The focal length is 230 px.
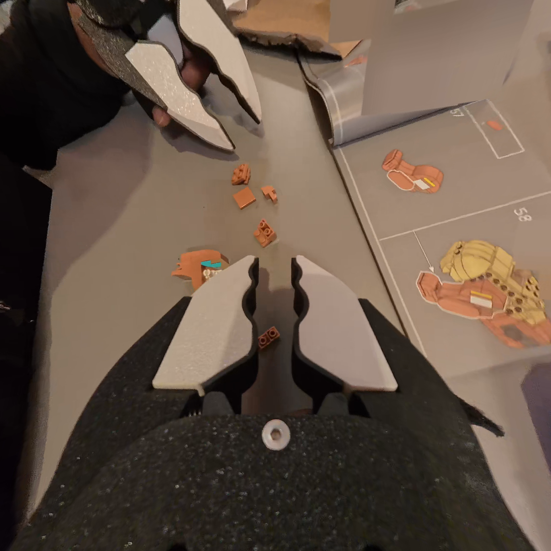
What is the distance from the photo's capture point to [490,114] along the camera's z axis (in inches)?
6.96

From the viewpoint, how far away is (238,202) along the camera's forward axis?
20.2 centimetres

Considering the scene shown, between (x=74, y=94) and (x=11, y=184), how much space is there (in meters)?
0.112

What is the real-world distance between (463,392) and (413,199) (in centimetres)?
12.9

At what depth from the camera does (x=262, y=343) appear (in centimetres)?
16.1

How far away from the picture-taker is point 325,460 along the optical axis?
0.046 m

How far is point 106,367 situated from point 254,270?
160mm

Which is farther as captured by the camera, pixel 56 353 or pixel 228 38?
pixel 56 353

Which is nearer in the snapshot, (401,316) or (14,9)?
(401,316)

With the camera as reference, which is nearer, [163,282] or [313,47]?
[163,282]

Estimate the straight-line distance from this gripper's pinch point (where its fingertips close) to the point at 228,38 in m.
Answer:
0.177

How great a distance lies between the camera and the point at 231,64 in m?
0.180

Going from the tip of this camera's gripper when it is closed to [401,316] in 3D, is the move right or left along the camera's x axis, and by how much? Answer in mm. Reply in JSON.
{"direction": "right", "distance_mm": 81}

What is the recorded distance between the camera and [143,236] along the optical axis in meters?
0.216

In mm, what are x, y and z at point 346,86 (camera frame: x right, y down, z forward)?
(53, -142, 174)

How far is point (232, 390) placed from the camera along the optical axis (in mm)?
71

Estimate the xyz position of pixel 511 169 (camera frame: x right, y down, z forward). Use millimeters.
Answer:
(166, -75, 163)

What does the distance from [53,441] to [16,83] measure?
0.331m

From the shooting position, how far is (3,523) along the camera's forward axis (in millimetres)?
160

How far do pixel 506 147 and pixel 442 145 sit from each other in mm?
41

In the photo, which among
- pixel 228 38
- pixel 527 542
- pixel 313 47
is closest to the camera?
pixel 527 542

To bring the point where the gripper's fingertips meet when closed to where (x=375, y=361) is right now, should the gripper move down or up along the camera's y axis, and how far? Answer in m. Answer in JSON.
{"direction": "down", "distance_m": 0.035}

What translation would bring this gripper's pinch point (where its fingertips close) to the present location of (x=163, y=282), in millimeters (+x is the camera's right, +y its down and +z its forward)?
(-95, 16, 53)

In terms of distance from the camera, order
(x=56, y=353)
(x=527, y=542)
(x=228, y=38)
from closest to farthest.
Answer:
(x=527, y=542)
(x=228, y=38)
(x=56, y=353)

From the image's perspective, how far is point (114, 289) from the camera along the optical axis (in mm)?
205

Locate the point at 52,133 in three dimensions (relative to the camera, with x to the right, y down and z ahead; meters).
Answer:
(-0.257, -0.163, 0.267)

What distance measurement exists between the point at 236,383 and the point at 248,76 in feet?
0.747
